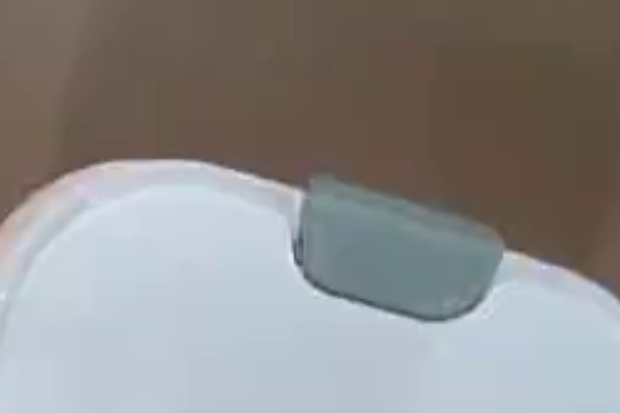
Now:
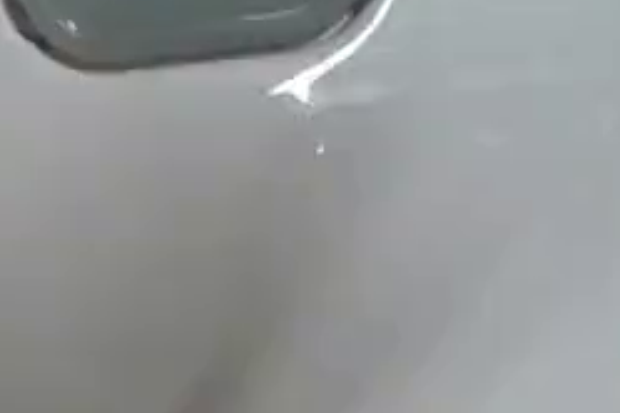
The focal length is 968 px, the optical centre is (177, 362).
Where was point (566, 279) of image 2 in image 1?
out of view
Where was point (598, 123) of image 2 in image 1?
out of view
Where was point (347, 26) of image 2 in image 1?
moved
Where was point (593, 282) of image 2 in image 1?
out of view
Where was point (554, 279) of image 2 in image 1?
out of view
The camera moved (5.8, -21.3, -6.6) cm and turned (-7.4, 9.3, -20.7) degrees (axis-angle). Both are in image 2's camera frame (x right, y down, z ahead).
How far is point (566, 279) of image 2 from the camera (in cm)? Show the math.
Same point in image 1: out of view, so can't triangulate
Depth by eye ~ 17.3 cm
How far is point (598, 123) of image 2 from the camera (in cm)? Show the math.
Same point in image 1: out of view, so can't triangulate
Depth by eye ~ 16.5 cm
